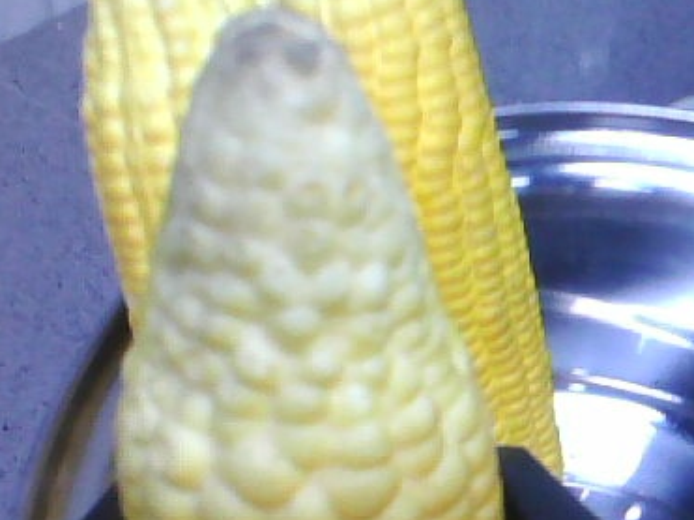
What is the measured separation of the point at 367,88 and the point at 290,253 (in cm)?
9.7

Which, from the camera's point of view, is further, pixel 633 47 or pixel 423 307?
pixel 633 47

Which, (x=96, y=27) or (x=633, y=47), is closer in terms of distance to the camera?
(x=96, y=27)

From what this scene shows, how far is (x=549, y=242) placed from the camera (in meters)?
0.252

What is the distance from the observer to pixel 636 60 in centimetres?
53.1

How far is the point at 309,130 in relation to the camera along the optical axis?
7.7 centimetres

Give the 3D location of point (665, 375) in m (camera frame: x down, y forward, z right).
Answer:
(0.033, 0.266, 0.090)

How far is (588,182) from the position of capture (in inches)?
9.64

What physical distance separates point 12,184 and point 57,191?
2.3 cm

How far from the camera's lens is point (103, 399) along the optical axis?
0.178 metres

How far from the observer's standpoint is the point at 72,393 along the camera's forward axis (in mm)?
178

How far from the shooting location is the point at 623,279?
0.845ft

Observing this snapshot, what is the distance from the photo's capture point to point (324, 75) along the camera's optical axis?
0.078 m

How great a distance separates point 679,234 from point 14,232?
0.946 ft

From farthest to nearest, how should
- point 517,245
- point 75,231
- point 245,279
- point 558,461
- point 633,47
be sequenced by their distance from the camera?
1. point 633,47
2. point 75,231
3. point 558,461
4. point 517,245
5. point 245,279

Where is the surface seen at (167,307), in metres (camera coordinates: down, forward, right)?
(0.004, 0.081, -0.016)

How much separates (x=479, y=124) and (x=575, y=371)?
0.368ft

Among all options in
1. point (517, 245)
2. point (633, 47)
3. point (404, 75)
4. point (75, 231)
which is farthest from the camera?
point (633, 47)

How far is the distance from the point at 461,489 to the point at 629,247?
7.07 inches

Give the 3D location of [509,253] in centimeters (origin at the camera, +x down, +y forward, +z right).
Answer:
(-0.1, 19.7, 3.4)

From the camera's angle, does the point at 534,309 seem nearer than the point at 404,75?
No

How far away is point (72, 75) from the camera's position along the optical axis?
507 millimetres
